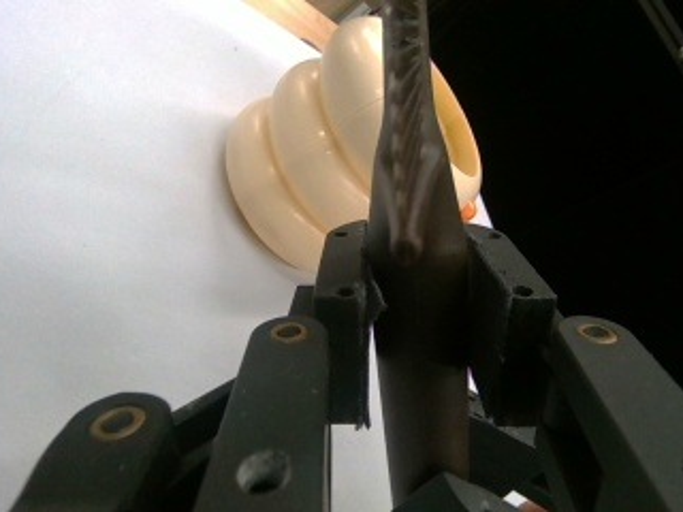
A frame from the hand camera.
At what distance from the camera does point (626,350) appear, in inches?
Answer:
Approx. 2.7 in.
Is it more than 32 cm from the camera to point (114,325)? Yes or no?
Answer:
No.
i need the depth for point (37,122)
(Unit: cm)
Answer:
Approx. 17.4 cm.
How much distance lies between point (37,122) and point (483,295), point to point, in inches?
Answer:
Approx. 6.8 in.
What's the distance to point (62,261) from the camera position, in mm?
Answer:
Approx. 160 mm.
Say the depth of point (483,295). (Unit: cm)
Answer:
Approx. 8.7 cm.
